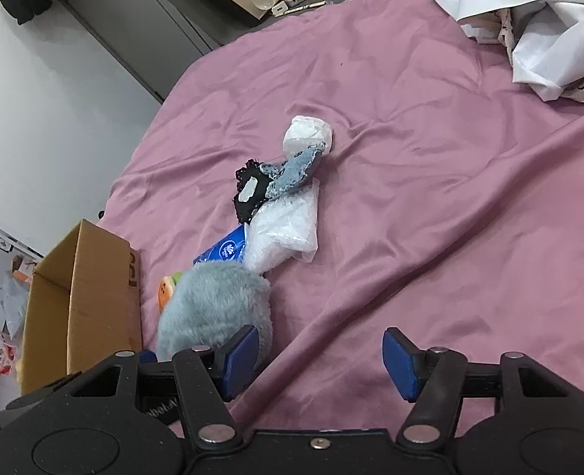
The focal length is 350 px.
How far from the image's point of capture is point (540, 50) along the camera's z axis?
0.709 feet

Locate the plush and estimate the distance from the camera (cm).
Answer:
(217, 310), 20.9 cm

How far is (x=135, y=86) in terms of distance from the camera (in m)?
1.509

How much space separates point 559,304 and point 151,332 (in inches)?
14.66

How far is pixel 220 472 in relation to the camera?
46mm

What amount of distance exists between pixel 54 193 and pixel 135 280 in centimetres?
121.9

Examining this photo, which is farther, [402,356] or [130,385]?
[402,356]

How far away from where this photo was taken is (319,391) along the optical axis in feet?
0.696

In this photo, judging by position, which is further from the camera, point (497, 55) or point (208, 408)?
point (497, 55)

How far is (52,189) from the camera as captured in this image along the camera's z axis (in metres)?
1.231

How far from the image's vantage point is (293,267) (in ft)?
0.897

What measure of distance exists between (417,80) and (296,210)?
17.6 cm

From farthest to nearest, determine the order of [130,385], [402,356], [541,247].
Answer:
[541,247] > [402,356] > [130,385]

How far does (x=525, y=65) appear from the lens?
223 mm

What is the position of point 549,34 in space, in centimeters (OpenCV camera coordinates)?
(22.6, -18.8, 20.9)

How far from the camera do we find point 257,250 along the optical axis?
0.875 feet

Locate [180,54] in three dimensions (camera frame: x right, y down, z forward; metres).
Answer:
(-0.500, -0.796, 1.325)

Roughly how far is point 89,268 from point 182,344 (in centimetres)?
20.3
